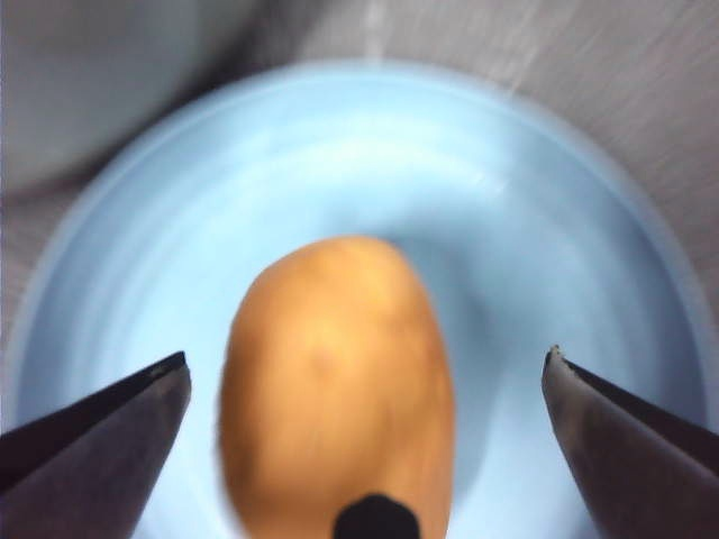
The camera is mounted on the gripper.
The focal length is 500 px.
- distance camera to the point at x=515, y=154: 6.3 inches
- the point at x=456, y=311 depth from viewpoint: 6.5 inches
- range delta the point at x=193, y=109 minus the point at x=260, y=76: -1.1 inches
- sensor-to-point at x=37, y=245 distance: 7.3 inches
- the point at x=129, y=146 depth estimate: 6.3 inches
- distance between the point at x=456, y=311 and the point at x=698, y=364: 2.7 inches
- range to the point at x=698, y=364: 5.7 inches
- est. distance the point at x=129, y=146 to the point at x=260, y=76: 2.2 inches
